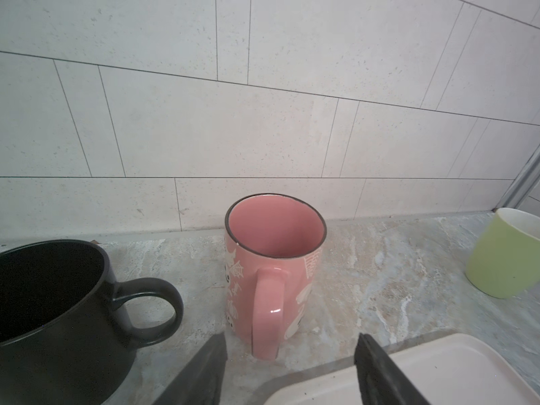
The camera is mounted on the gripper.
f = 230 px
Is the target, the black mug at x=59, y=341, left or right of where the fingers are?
Pretty sure it's left.
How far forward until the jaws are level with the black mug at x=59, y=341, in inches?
Around 0.8in forward.
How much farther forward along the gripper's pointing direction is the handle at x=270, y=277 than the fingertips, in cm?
5.4cm in the pointing direction.
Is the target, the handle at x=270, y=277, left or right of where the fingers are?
I'm going with left.
